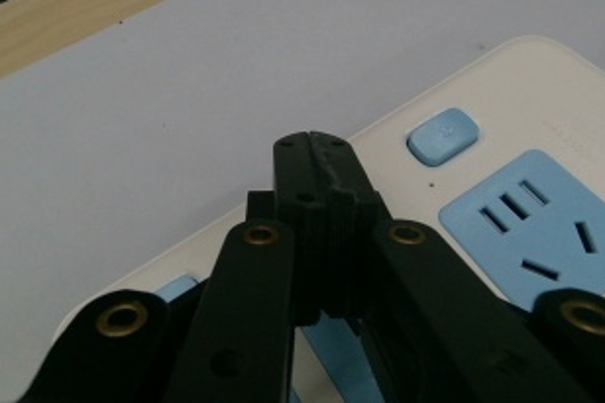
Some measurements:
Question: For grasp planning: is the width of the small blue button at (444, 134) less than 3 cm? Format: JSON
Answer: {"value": true}

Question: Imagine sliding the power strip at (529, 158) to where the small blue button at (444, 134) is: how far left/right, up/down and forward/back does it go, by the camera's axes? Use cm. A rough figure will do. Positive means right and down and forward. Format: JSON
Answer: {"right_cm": -2, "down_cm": -1, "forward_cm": 1}

